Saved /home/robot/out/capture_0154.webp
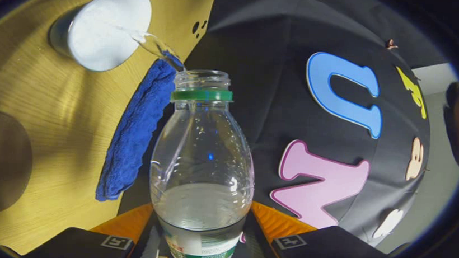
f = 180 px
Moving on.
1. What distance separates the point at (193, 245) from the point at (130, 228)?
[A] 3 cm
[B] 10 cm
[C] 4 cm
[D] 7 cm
C
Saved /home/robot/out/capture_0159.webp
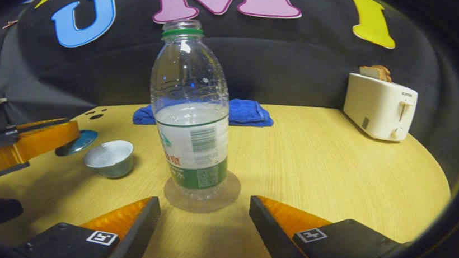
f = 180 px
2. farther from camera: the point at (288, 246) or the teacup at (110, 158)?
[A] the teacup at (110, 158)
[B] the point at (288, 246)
A
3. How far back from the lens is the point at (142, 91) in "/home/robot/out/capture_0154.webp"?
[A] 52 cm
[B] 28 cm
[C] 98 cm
B
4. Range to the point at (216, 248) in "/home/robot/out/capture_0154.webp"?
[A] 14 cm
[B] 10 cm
B
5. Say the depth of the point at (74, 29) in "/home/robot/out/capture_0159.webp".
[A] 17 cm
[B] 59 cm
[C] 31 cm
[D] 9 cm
C
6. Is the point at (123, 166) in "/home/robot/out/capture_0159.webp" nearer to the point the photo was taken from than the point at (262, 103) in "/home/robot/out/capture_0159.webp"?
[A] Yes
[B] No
A
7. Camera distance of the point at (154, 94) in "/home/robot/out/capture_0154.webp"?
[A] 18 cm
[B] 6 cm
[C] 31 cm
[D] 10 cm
C
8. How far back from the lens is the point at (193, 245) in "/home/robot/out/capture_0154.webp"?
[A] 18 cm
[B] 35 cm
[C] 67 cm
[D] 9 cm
D
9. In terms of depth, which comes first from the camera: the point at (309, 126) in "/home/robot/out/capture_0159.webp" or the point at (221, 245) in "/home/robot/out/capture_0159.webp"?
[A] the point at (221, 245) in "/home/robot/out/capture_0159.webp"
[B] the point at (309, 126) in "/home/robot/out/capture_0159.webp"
A
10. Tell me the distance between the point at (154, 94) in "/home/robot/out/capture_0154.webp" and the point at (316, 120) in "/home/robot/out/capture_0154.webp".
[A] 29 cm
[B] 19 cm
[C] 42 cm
C
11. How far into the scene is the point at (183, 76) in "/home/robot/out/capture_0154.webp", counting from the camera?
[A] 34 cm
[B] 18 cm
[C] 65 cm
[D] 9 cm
D
